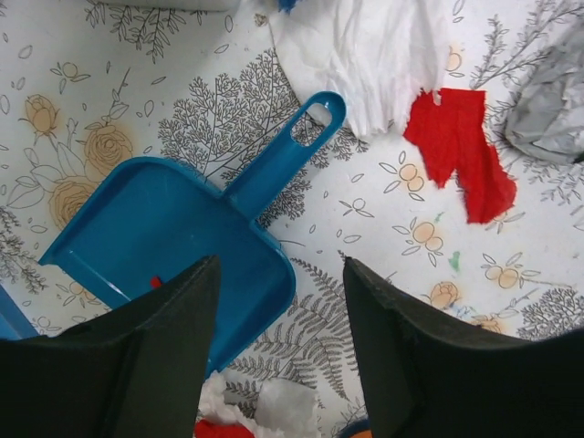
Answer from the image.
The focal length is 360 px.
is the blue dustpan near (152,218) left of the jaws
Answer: Yes
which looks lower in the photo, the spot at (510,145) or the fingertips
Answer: The fingertips are lower in the photo.
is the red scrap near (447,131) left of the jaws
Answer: No
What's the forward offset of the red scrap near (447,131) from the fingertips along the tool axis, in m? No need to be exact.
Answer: The approach depth from the fingertips to the red scrap near (447,131) is about 0.07 m.
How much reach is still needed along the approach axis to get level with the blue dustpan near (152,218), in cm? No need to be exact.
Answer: Depth-wise, along the approach, the blue dustpan near (152,218) lies in front of the fingers by 5 cm.
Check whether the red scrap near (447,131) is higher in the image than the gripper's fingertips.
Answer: Yes.
